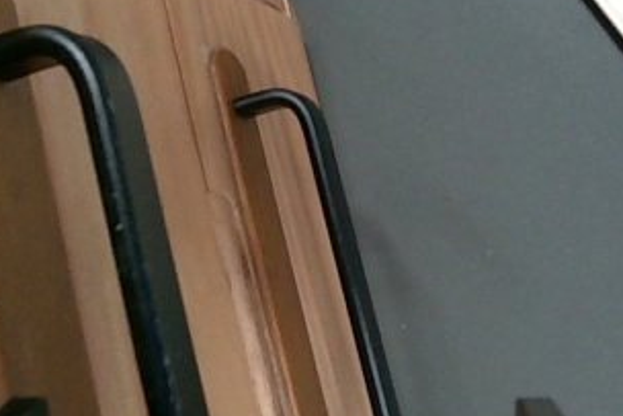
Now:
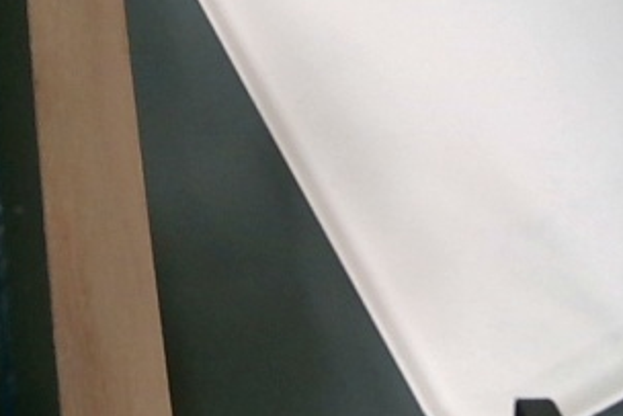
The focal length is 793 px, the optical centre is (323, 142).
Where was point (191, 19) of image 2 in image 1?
out of view
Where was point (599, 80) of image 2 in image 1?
out of view
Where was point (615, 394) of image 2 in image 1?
out of view
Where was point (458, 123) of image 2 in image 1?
out of view
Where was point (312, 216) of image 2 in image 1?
out of view
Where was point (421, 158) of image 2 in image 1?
out of view
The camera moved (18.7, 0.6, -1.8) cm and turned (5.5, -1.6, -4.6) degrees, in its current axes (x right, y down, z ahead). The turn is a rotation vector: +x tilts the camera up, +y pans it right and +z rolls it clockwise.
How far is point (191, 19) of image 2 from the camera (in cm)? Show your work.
Match in image 1: out of view, so can't triangulate
Estimated depth ≈ 43.7 cm
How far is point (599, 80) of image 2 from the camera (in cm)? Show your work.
Match in image 1: out of view, so can't triangulate
Estimated depth ≈ 36.0 cm
